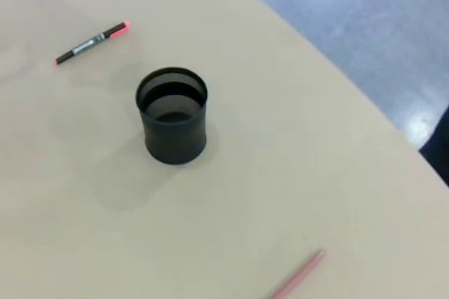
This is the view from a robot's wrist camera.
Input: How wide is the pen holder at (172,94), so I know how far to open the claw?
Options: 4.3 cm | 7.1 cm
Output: 7.1 cm
